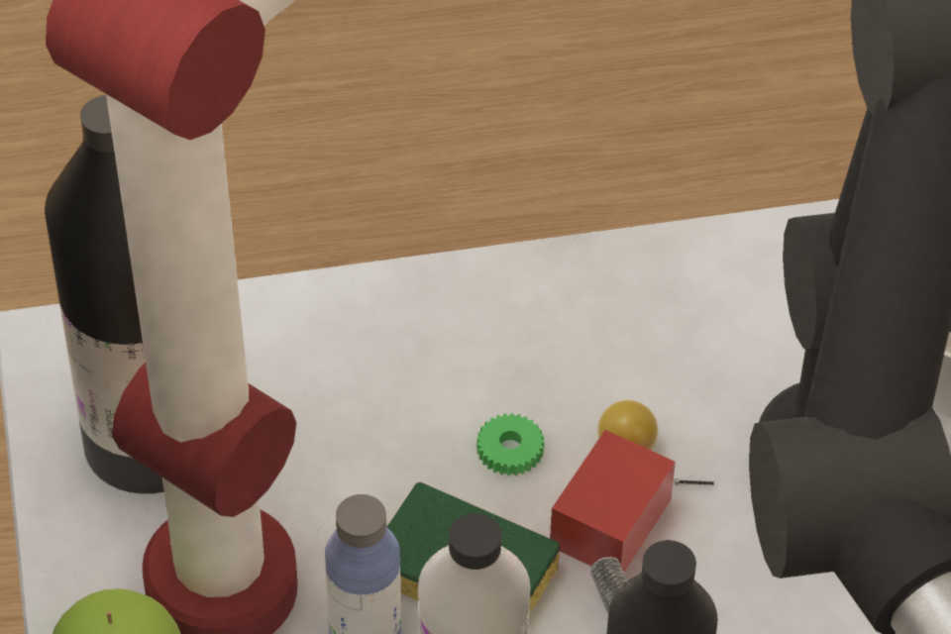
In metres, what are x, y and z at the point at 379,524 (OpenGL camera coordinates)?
(-0.056, -0.122, -1.604)

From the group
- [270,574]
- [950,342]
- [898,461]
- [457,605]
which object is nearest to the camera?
[898,461]

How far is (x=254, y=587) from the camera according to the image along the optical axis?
5.526 ft

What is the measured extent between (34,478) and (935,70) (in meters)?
0.697

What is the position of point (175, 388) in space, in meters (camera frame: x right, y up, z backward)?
(-0.167, -0.040, -1.519)

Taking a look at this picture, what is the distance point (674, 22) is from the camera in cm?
312.8

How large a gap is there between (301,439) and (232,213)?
115.9cm

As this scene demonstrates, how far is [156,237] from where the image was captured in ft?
4.649

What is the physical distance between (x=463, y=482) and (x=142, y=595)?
0.798 feet

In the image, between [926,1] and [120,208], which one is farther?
[120,208]

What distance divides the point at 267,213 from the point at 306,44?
10.23 inches

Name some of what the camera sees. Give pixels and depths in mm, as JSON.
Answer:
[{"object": "gear", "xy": [506, 456], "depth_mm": 1781}, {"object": "block", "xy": [612, 501], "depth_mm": 1720}]

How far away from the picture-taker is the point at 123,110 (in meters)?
1.349

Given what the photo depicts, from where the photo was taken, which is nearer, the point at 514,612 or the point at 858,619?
the point at 514,612

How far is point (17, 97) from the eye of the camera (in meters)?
3.040

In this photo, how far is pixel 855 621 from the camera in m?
1.715

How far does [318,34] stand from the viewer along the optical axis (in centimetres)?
310.9

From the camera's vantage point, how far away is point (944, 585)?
4.373ft
